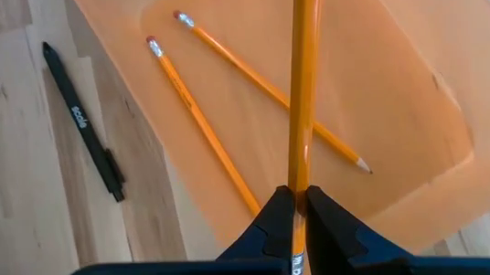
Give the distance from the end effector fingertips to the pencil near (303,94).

approx. 4.0 cm

